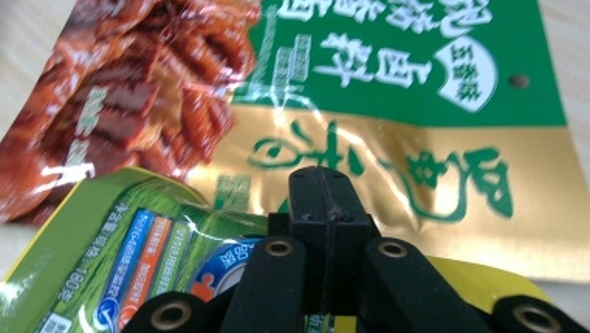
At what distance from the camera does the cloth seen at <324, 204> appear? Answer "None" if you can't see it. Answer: None
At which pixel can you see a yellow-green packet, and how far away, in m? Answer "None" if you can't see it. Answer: <107, 268>, 0.096 meters
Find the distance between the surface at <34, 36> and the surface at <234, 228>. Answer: 0.175 meters.
